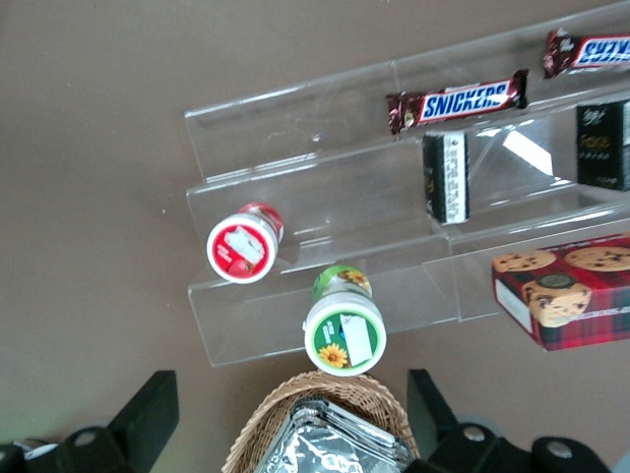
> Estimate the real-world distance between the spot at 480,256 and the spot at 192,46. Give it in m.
Close to 0.373 meters.
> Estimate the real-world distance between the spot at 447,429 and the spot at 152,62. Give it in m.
Close to 0.472 meters.
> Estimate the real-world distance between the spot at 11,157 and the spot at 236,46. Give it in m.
Close to 0.304 meters.
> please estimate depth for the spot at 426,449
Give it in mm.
I'd say 111 millimeters.
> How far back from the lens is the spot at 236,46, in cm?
It's 43.3 centimeters away.
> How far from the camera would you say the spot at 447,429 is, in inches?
That's 4.0 inches.
